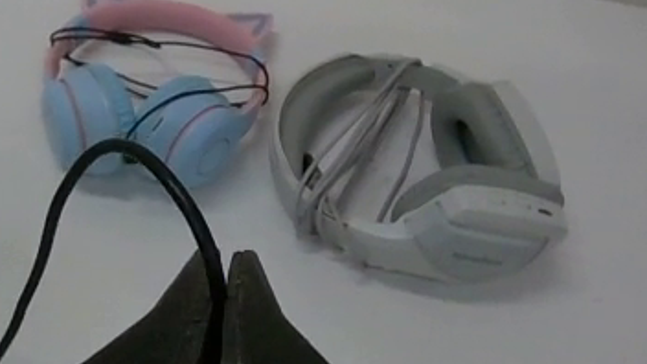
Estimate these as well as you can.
Before I do anything, I need to know how wide the headphones at (484,216) is.
A) 0.102 metres B) 0.299 metres C) 0.146 metres D) 0.209 metres
-> D
Depth of the headphones at (484,216) from the viewer?
A) 0.465 metres B) 0.228 metres
-> A
